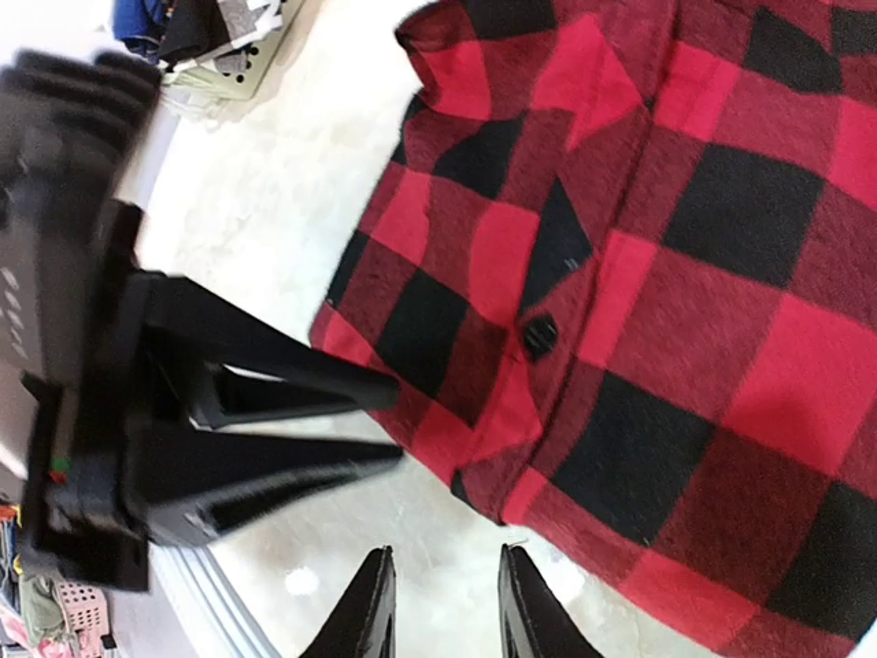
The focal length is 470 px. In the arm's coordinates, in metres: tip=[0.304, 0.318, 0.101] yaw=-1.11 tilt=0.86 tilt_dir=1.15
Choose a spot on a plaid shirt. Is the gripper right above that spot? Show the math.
Plaid shirt: at (607, 267)
Spot straight below the gripper: (556, 515)
Gap right in the image ≈ 0.025 m
Gap up in the image ≈ 0.077 m
Image right, in the arm's axes = (cos(yaw), sin(yaw)) = (cos(-1.11), sin(-1.11)) = (0.445, -0.896)
Image up, in the arm's axes = (-sin(yaw), cos(yaw)) = (0.896, 0.445)
Move = gap right × image right + gap up × image up = 0.025 × (0.445, -0.896) + 0.077 × (0.896, 0.445) = (0.080, 0.012) m
Goal = tip + move = (0.304, 0.318) + (0.080, 0.012) = (0.384, 0.330) m
Length of the move = √(0.080² + 0.012²) = 0.081 m
Lined up (within 0.02 m)? 0.081 ≥ 0.02, so no
